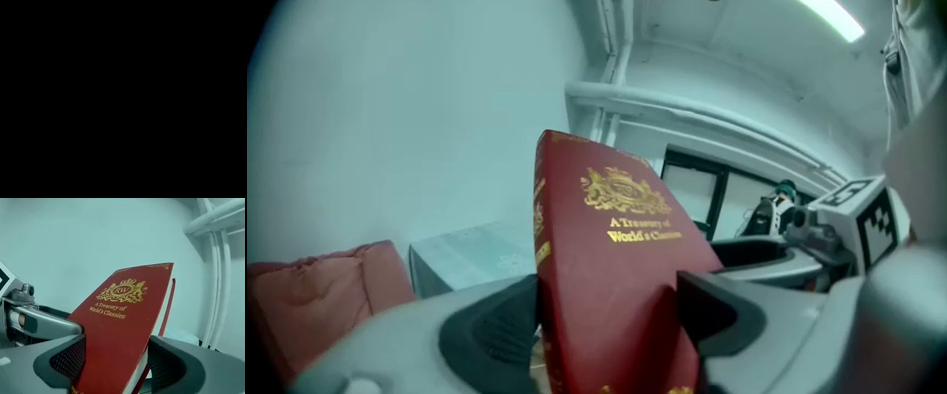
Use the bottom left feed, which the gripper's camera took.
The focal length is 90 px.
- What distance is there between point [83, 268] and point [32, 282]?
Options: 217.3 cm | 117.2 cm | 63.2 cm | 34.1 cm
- 63.2 cm
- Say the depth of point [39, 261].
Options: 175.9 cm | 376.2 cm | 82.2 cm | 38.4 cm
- 82.2 cm
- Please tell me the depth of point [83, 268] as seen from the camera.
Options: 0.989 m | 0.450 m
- 0.989 m
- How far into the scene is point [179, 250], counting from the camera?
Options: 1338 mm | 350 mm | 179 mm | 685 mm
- 1338 mm
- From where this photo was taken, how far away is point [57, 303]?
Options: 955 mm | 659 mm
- 955 mm
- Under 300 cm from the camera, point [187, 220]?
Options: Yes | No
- Yes
